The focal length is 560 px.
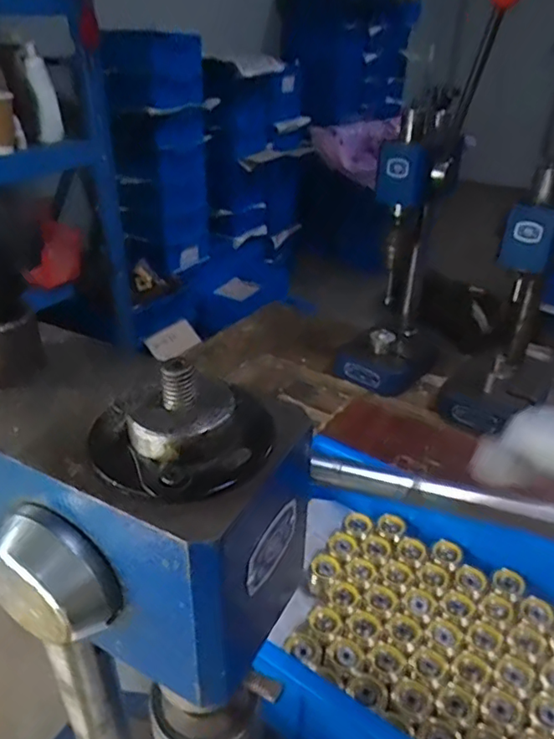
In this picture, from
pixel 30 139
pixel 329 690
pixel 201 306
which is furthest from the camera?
pixel 201 306

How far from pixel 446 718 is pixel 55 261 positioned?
116.9 cm

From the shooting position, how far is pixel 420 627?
46.8cm

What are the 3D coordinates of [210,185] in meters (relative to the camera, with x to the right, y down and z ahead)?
(-0.239, -0.656, 2.013)

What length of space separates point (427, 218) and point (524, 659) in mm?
638

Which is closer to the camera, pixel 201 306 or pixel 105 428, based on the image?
pixel 105 428

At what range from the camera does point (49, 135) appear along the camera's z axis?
4.065ft

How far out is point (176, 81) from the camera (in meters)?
1.615

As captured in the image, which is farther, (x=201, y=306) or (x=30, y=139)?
(x=201, y=306)

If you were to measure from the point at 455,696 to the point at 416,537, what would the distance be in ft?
0.488

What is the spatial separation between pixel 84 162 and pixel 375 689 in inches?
48.58

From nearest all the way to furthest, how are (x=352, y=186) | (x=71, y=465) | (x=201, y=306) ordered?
1. (x=71, y=465)
2. (x=201, y=306)
3. (x=352, y=186)

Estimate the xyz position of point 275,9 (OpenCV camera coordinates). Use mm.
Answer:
(-8, -1484, 2362)

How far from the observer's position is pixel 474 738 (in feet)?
1.262

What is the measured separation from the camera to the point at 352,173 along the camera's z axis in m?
2.434

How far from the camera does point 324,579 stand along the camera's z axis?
0.498 m

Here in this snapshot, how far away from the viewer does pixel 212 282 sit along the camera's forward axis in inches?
78.13

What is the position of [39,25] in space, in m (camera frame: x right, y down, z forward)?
(-0.497, -0.719, 1.171)

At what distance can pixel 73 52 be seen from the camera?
3.907ft

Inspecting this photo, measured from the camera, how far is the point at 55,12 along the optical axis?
1.146 metres

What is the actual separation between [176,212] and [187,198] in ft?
0.233

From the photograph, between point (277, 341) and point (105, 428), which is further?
point (277, 341)

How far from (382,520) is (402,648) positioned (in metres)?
0.128
